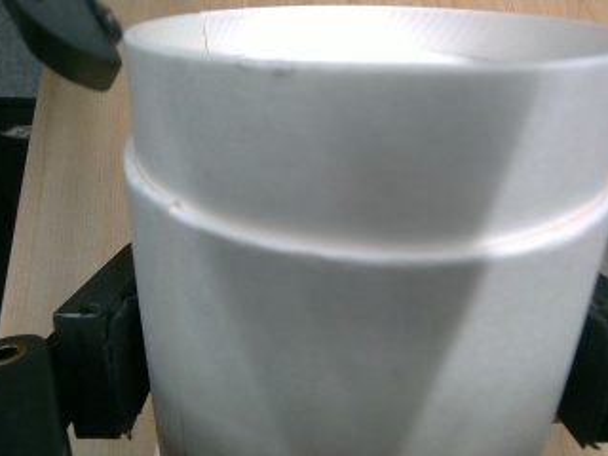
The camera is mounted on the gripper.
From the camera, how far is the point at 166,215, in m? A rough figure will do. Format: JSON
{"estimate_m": 0.05}
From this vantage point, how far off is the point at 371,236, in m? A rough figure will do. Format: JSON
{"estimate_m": 0.04}
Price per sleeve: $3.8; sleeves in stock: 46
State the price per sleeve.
$3.8 per sleeve
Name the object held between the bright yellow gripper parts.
The gripper parts are black, not yellow, and between them is a white, round, cup-like container.
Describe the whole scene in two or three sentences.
A white, round, open-topped container that looks like paper cups stacked together fills most of the view, with a raised ridge running around it. Black gripper parts are visible on its left and right sides. Beneath it is a light wood-grain surface, with a dark area at the far left.
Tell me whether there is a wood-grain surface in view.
Yes, there is.
